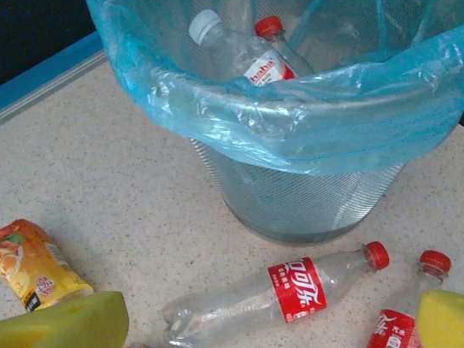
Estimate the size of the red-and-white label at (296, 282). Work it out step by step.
Physical size ≈ 5.5 cm
Edge pixels: (289, 263), (308, 315)
Size in pixels = √((308 - 289)² + (315 - 263)²) = 55 px
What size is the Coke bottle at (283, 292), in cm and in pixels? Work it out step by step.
Physical size ≈ 24.3 cm
Edge pixels: (164, 335), (387, 255)
Size in pixels = √((387 - 164)² + (335 - 255)²) = 237 px
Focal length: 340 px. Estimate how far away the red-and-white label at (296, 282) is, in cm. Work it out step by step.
Depth = focal length × physical size / size in pixels = 340 × 5.5 / 55 = 34.0 cm
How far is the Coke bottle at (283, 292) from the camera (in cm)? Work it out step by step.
Depth = focal length × physical size / size in pixels = 340 × 24.3 / 237 = 34.9 cm
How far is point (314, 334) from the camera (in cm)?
36.4
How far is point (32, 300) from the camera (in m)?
0.340
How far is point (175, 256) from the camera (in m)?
0.414
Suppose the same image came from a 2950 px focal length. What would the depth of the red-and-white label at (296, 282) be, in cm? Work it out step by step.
Depth = focal length × physical size / size in pixels = 2950 × 5.5 / 55 = 295.0 cm
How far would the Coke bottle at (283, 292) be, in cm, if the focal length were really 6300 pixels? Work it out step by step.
Depth = focal length × physical size / size in pixels = 6300 × 24.3 / 237 = 645.9 cm
